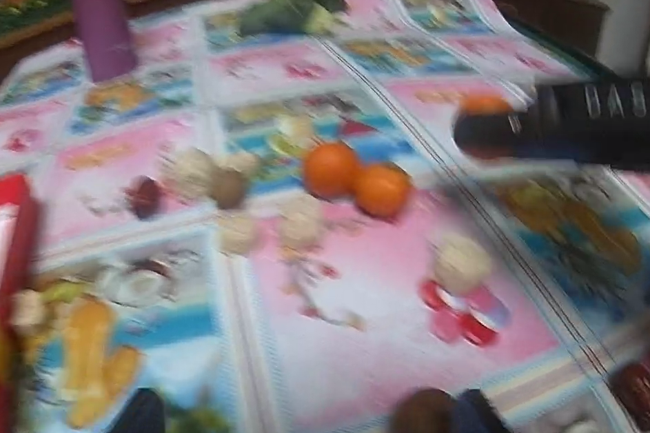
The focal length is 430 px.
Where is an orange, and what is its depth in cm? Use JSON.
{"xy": [331, 167], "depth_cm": 21.4}
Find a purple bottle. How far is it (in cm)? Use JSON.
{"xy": [113, 30], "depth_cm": 37.3}
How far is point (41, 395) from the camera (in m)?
0.156
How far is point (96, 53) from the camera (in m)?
0.379
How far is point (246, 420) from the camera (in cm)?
15.1
